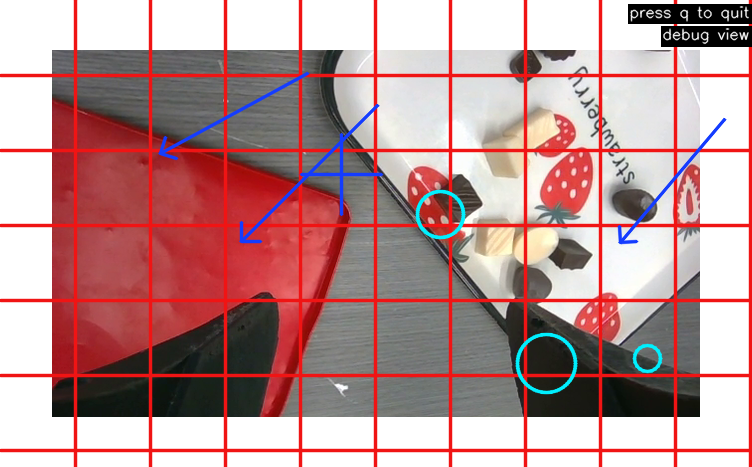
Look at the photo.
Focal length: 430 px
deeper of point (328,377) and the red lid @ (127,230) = point (328,377)
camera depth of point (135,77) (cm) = 25.8
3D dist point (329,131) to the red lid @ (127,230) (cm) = 14.3
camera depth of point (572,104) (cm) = 32.0
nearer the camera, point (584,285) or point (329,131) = point (329,131)
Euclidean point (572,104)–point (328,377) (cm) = 28.3
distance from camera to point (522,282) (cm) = 33.3
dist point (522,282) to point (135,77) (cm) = 29.6
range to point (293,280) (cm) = 31.1
